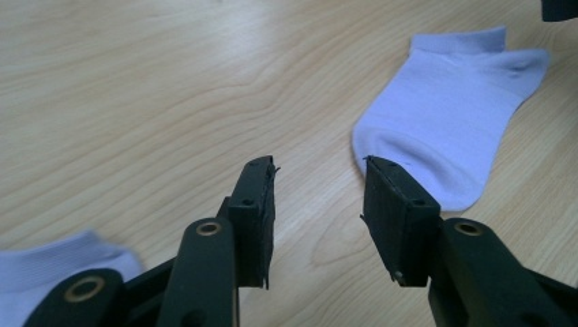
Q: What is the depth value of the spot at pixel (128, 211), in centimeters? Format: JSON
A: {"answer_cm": 15.4}
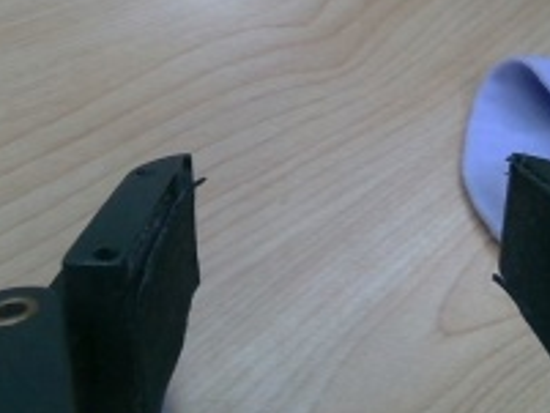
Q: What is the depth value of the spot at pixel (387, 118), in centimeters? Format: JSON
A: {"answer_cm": 20.3}
